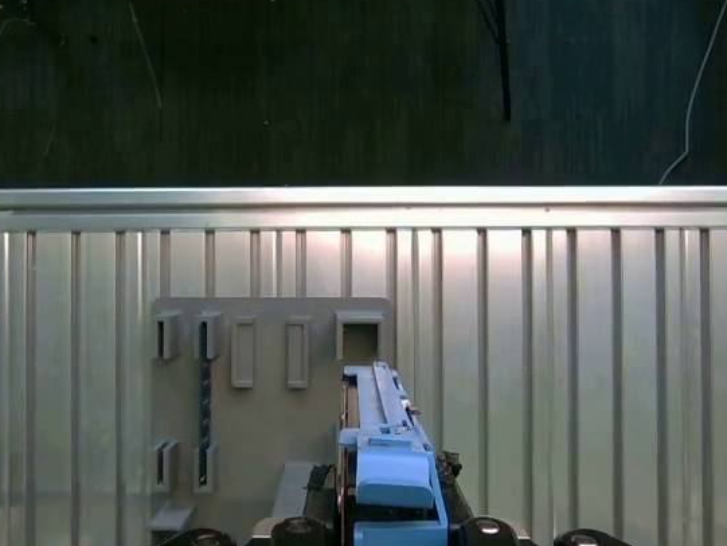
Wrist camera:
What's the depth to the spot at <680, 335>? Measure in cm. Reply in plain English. Measured from the camera, the spot at <680, 335> is 47.5 cm away.
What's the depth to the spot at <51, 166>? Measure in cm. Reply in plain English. Measured from the camera, the spot at <51, 166> is 124.8 cm away.
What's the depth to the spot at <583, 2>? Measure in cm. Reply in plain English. Measured from the camera, the spot at <583, 2> is 128.7 cm away.
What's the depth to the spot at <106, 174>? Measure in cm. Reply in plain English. Measured from the camera, the spot at <106, 174> is 125.2 cm away.
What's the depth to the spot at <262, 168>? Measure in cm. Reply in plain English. Measured from the camera, the spot at <262, 168> is 126.0 cm away.
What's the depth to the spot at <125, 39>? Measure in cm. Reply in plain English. Measured from the camera, the spot at <125, 39> is 125.6 cm away.
